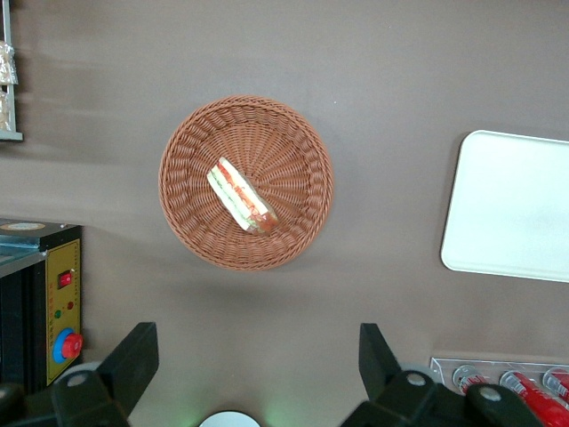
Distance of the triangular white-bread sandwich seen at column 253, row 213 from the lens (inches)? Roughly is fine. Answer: around 20 in
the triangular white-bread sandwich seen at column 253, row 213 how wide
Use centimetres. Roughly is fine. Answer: around 5 cm
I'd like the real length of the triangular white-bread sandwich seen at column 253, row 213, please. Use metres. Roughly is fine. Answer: around 0.15 m
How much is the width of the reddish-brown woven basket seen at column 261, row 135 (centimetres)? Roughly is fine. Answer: around 29 cm
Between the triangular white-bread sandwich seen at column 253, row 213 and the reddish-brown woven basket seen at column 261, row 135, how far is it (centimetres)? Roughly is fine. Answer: around 17 cm
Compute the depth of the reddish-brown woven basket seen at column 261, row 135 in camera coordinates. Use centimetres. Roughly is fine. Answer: around 61 cm
